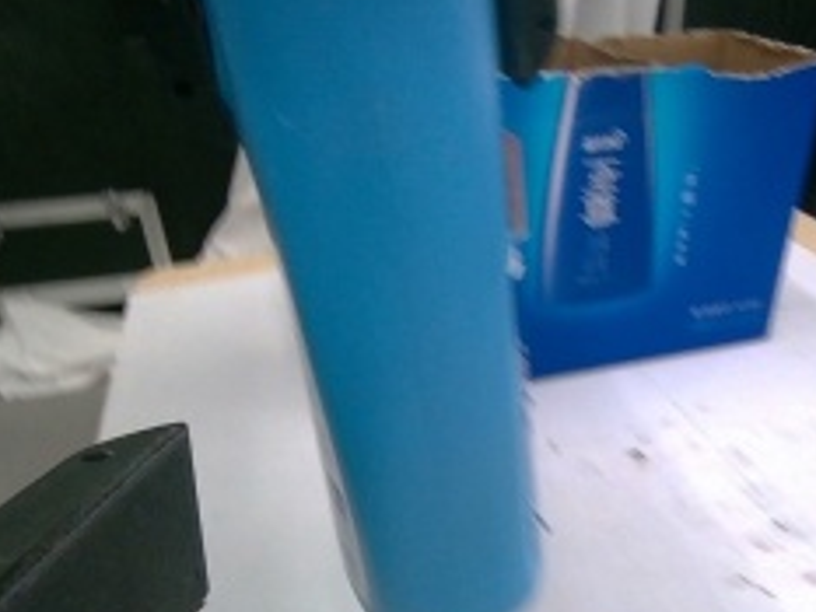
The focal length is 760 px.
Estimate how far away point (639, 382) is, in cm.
43.0
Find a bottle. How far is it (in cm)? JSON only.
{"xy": [355, 64], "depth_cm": 10.3}
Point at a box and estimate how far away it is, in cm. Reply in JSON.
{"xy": [663, 120], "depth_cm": 36.9}
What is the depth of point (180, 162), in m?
1.77
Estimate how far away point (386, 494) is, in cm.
14.6
